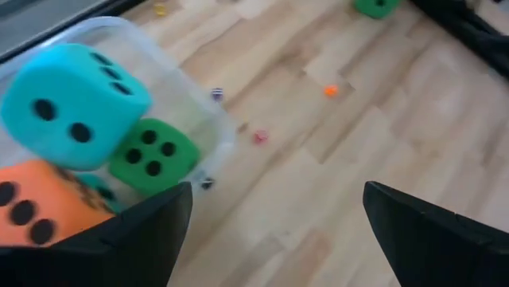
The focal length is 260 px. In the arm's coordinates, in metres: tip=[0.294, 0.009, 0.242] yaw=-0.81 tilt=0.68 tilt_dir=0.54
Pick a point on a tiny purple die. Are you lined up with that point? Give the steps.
Tiny purple die: pixel (216, 91)
Spot straight below the gripper: (232, 217)
Error right in the picture ~ -0.030 m
Error up in the picture ~ 0.185 m
Picture right, in the arm's axes = (cos(yaw), sin(yaw)) = (cos(-0.81), sin(-0.81)) = (0.689, -0.724)
Picture up, in the arm's axes = (-sin(yaw), cos(yaw)) = (0.724, 0.689)
Move = error right * picture right + error up * picture up = -0.030 * (0.689, -0.724) + 0.185 * (0.724, 0.689) = (0.113, 0.149) m
Target = tip + move = (0.294, 0.009) + (0.113, 0.149) = (0.407, 0.158) m
Distance to move = sqrt(0.113**2 + 0.149**2) = 0.187 m
Lined up (within 0.02 m)? 0.187 >= 0.02, so no
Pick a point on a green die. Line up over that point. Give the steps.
Green die: pixel (156, 156)
Spot straight below the gripper: (232, 217)
Error right in the picture ~ -0.090 m
Error up in the picture ~ 0.058 m
Picture right, in the arm's axes = (cos(yaw), sin(yaw)) = (cos(-0.81), sin(-0.81)) = (0.689, -0.724)
Picture up, in the arm's axes = (-sin(yaw), cos(yaw)) = (0.724, 0.689)
Move = error right * picture right + error up * picture up = -0.090 * (0.689, -0.724) + 0.058 * (0.724, 0.689) = (-0.020, 0.105) m
Target = tip + move = (0.294, 0.009) + (-0.020, 0.105) = (0.274, 0.114) m
Distance to move = sqrt((-0.020)**2 + 0.105**2) = 0.107 m
Lined up before moving (within 0.02 m)? 0.107 >= 0.02, so no
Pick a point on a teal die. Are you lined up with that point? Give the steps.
Teal die: pixel (76, 102)
Spot straight below the gripper: (232, 217)
Error right in the picture ~ -0.129 m
Error up in the picture ~ 0.070 m
Picture right, in the arm's axes = (cos(yaw), sin(yaw)) = (cos(-0.81), sin(-0.81)) = (0.689, -0.724)
Picture up, in the arm's axes = (-sin(yaw), cos(yaw)) = (0.724, 0.689)
Move = error right * picture right + error up * picture up = -0.129 * (0.689, -0.724) + 0.070 * (0.724, 0.689) = (-0.038, 0.142) m
Target = tip + move = (0.294, 0.009) + (-0.038, 0.142) = (0.256, 0.151) m
Distance to move = sqrt((-0.038)**2 + 0.142**2) = 0.147 m
Lined up (within 0.02 m)? 0.147 >= 0.02, so no
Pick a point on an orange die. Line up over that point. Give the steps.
Orange die: pixel (52, 207)
Spot straight below the gripper: (232, 217)
Error right in the picture ~ -0.139 m
Error up in the picture ~ -0.002 m
Picture right, in the arm's axes = (cos(yaw), sin(yaw)) = (cos(-0.81), sin(-0.81)) = (0.689, -0.724)
Picture up, in the arm's axes = (-sin(yaw), cos(yaw)) = (0.724, 0.689)
Move = error right * picture right + error up * picture up = -0.139 * (0.689, -0.724) + (-0.002) * (0.724, 0.689) = (-0.097, 0.099) m
Target = tip + move = (0.294, 0.009) + (-0.097, 0.099) = (0.197, 0.108) m
Distance to move = sqrt((-0.097)**2 + 0.099**2) = 0.139 m
Lined up before moving (within 0.02 m)? 0.139 >= 0.02, so no
